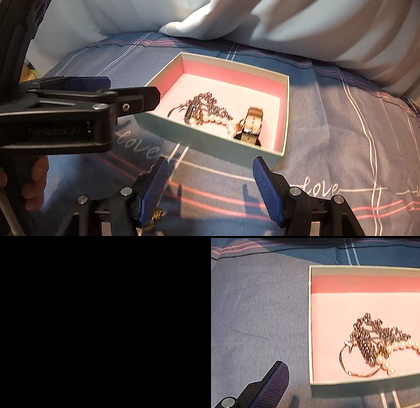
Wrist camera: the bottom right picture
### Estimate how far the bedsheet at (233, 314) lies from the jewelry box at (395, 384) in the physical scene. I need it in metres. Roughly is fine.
0.22

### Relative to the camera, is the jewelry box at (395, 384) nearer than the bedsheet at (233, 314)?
Yes.

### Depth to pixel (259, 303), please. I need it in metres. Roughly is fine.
0.27

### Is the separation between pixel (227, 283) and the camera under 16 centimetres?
No.

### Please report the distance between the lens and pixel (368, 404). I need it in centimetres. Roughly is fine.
19

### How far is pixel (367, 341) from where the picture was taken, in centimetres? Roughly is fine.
24

